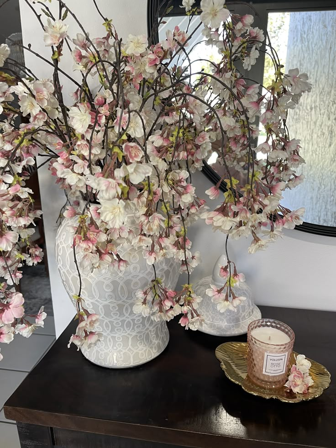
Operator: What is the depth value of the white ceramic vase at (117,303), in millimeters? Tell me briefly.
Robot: 988 mm or so.
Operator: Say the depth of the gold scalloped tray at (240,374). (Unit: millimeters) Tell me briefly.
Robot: Roughly 1014 mm from the viewpoint.
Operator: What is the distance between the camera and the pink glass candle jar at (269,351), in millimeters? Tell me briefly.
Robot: Roughly 971 mm from the viewpoint.
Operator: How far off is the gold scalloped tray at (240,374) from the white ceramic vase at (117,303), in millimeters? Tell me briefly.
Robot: My estimate is 243 mm.
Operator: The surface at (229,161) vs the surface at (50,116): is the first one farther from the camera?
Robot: yes
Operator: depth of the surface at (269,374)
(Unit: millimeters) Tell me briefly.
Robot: That's 981 mm.
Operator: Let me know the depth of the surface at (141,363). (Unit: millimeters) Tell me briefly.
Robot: Close to 1046 mm.
